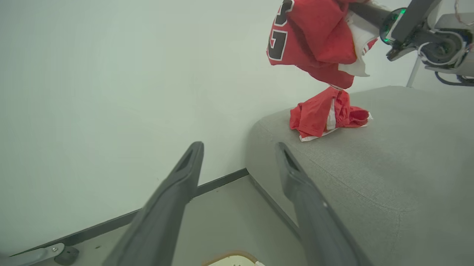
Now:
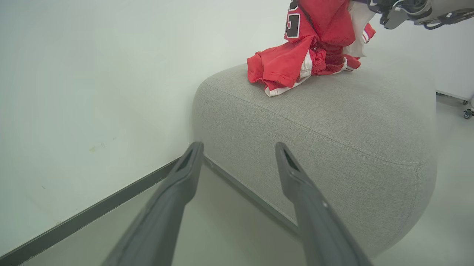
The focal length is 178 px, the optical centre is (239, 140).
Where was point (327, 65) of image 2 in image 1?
[352, 119]
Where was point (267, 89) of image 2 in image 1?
[301, 136]
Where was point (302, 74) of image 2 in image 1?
[328, 129]
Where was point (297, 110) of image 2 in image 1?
[319, 155]
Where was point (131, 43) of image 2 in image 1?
[215, 97]
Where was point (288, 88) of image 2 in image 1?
[317, 136]
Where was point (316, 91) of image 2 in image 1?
[338, 142]
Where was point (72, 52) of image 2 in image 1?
[183, 103]
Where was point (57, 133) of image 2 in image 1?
[165, 147]
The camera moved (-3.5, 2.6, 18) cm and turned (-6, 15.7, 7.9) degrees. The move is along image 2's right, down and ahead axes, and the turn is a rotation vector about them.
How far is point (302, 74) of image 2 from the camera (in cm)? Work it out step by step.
In image 1: (328, 129)
Lens distortion: small
Corrected for the turn = (328, 129) rotated by (6, -15.7, -7.9) degrees = (271, 104)
Shift in x = 271 - 302 = -31 px
Pixels from centre = 271 - 239 = 32 px
Depth = (focal length · move right - pixels from centre · move ahead) / shift = (178 · (-3.5) - 32 · 18) / (-31) = (-623 - 576) / (-31) = -1199 / (-31) = 38.7 cm
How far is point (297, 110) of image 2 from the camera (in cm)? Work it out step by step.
In image 1: (319, 155)
Lens distortion: small
Corrected for the turn = (319, 155) rotated by (6, -15.7, -7.9) degrees = (266, 129)
Shift in x = 266 - 297 = -31 px
Pixels from centre = 266 - 239 = 27 px
Depth = (focal length · move right - pixels from centre · move ahead) / shift = (178 · (-3.5) - 27 · 18) / (-31) = (-623 - 486) / (-31) = -1109 / (-31) = 35.8 cm
